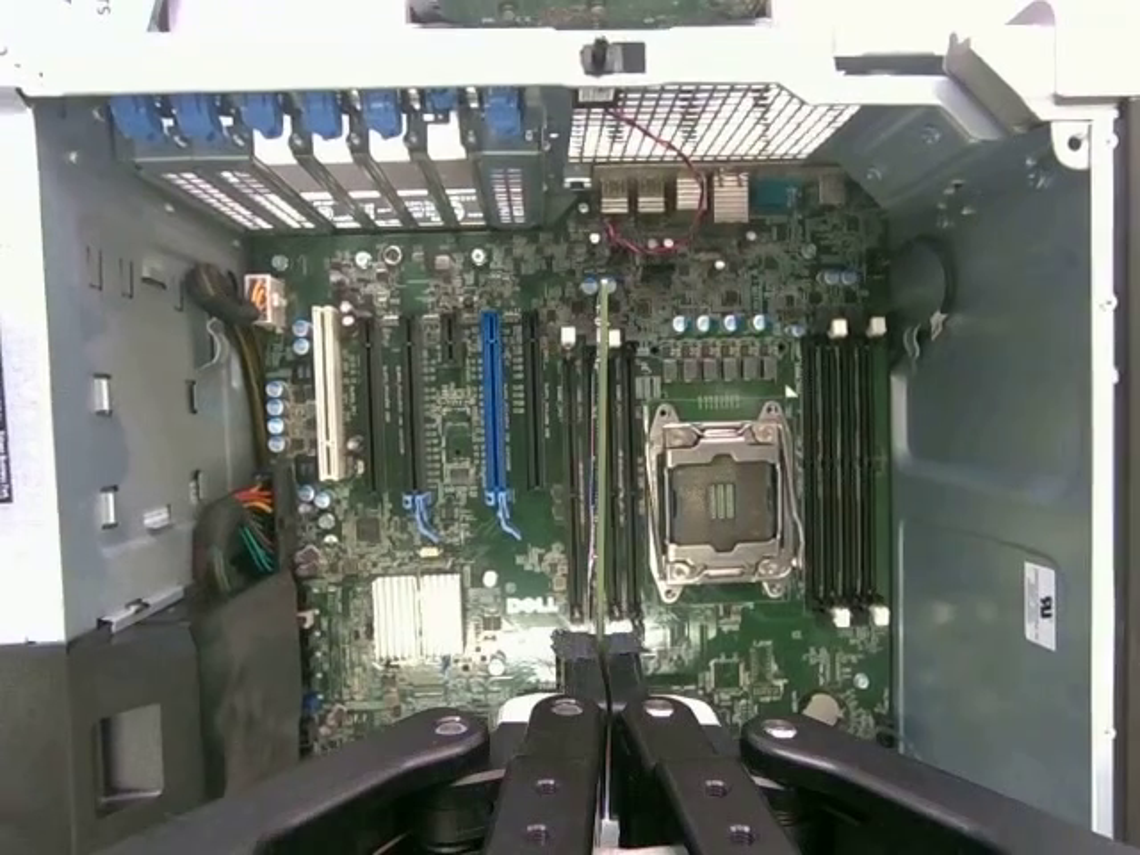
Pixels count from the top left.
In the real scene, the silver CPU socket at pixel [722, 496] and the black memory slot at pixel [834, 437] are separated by 6.7 cm, point to point.
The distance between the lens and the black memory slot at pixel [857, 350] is 36.2 cm.
